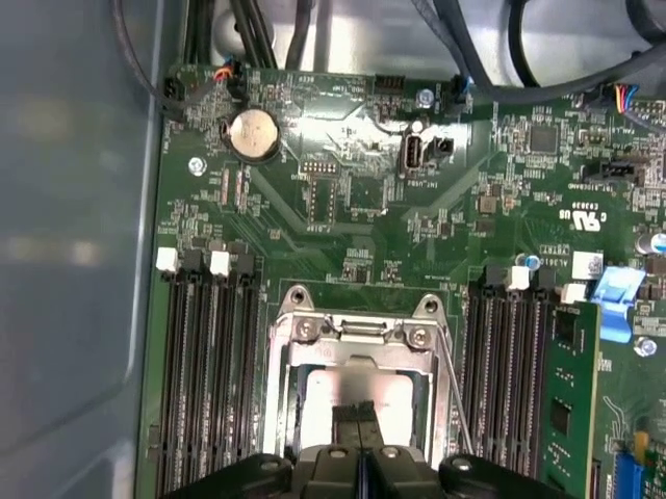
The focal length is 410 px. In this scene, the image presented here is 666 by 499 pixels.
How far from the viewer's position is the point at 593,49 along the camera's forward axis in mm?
190

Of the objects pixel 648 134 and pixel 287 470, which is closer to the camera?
pixel 287 470

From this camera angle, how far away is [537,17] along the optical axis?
0.621 ft

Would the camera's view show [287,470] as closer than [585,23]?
Yes

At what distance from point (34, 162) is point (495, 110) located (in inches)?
6.59

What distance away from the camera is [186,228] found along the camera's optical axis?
0.174 metres

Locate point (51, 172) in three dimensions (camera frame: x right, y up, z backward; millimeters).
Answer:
(-77, 23, -113)

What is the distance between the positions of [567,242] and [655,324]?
0.051 metres

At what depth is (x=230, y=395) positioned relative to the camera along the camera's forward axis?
0.171 metres

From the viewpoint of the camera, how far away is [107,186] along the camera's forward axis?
0.142 meters

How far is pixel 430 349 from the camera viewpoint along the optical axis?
0.550 feet

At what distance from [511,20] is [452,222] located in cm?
9.7

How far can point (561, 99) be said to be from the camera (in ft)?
0.577

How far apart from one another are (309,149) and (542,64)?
0.380 feet

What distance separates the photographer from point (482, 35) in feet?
0.622

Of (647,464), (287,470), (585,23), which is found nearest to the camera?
(287,470)

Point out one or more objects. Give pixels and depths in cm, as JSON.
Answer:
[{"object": "thin silvery cpu cover", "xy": [279, 386], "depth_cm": 17.0}, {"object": "green motherboard", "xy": [354, 208], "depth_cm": 17.4}]

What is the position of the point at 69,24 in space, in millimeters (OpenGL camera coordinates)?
(-75, 66, -117)
